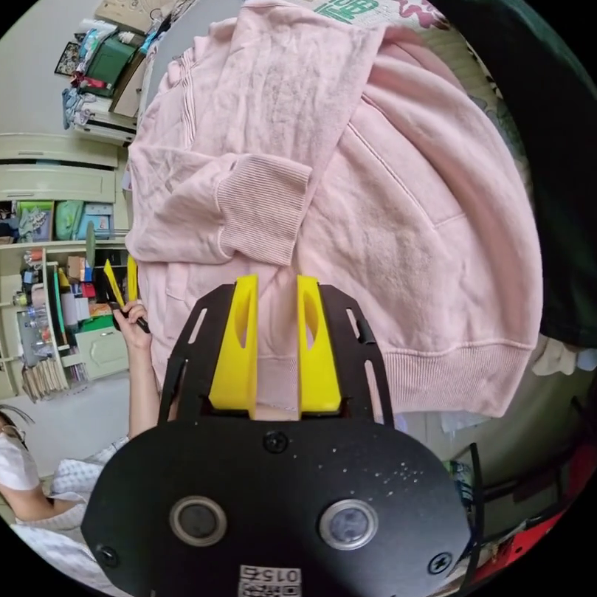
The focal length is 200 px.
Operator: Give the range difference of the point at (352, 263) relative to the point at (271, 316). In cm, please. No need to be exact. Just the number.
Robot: -3
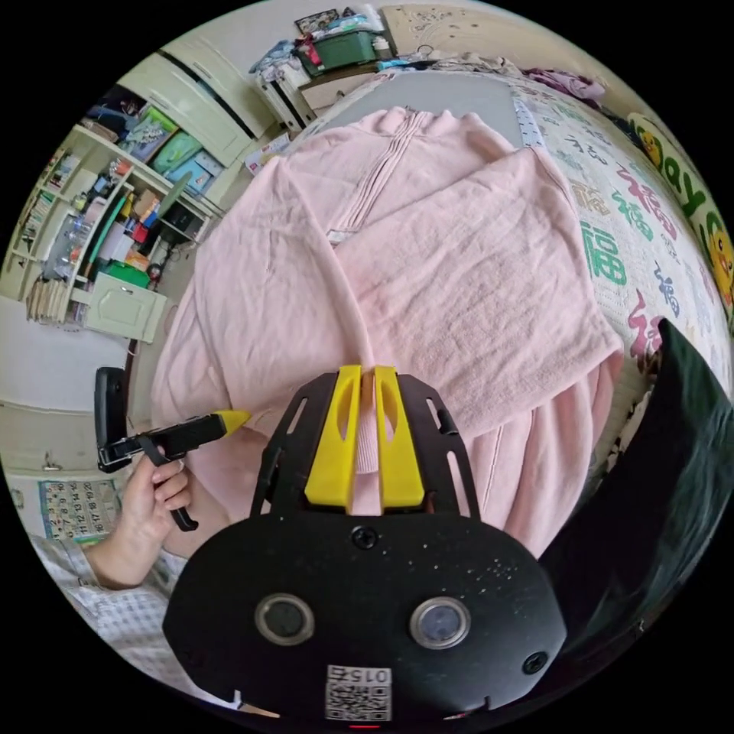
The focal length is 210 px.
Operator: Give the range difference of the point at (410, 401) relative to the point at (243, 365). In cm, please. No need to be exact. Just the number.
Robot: -12
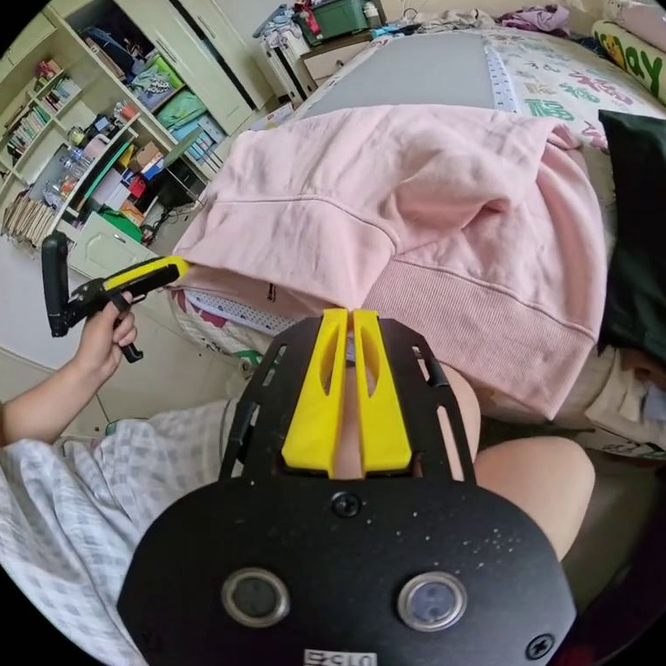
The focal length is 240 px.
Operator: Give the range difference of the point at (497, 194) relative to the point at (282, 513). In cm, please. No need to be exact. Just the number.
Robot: 13
